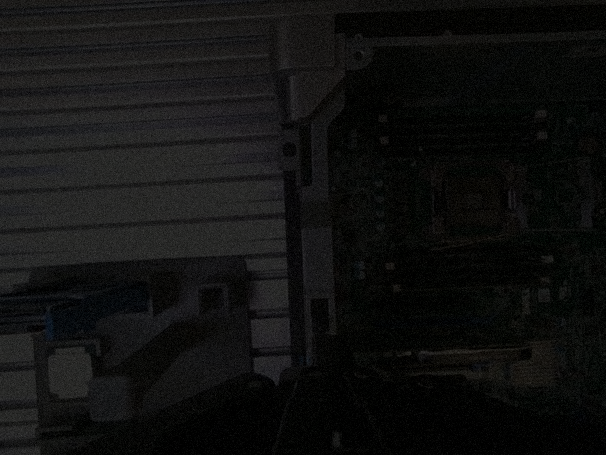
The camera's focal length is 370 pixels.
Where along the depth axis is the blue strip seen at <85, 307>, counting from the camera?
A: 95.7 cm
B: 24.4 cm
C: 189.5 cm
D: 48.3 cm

B

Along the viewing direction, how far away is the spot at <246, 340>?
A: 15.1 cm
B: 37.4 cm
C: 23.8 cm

B

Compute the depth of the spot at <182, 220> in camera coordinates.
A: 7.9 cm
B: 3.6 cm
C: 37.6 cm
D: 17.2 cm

C

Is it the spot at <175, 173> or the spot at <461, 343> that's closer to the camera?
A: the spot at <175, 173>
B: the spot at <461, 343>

B

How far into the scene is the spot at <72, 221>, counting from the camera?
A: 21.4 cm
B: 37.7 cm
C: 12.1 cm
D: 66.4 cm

B

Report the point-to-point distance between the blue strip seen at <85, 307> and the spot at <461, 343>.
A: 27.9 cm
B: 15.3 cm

A

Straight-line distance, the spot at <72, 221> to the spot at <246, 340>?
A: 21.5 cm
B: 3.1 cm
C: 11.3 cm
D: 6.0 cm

A

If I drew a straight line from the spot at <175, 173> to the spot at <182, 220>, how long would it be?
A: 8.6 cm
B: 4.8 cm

B

